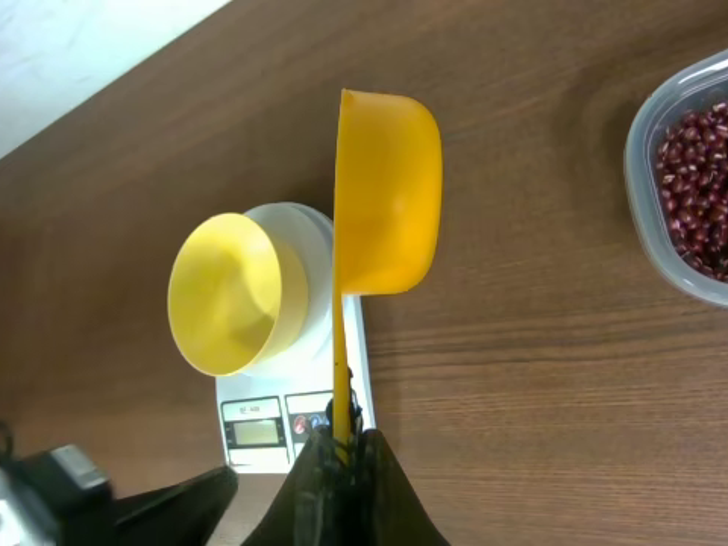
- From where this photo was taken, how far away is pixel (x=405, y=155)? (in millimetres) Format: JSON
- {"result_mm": 107}
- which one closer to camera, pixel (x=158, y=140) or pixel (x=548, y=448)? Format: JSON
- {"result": "pixel (x=548, y=448)"}
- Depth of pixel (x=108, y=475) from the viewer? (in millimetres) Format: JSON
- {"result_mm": 540}
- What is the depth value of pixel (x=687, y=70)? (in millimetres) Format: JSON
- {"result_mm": 230}
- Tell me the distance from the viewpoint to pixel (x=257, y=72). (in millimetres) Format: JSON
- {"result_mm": 493}
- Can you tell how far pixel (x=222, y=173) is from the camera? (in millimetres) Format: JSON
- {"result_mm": 501}
